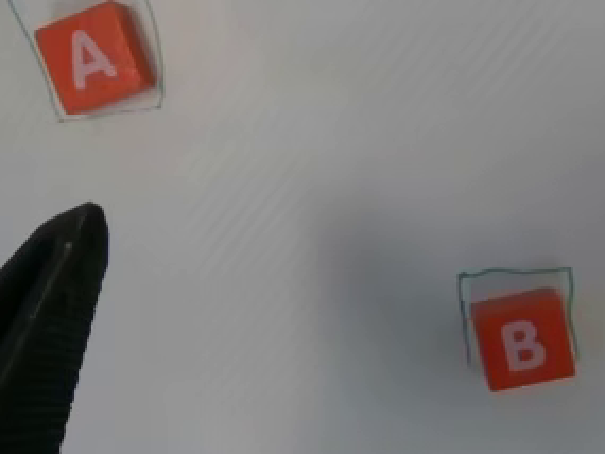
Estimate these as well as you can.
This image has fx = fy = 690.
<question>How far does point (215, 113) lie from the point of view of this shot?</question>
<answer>245 mm</answer>
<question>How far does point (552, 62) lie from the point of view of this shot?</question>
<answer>230 mm</answer>
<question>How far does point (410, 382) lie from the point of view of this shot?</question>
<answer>254 mm</answer>
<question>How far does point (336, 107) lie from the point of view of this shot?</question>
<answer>240 mm</answer>
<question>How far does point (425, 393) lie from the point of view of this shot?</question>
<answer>254 mm</answer>
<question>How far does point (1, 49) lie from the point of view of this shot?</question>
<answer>250 mm</answer>
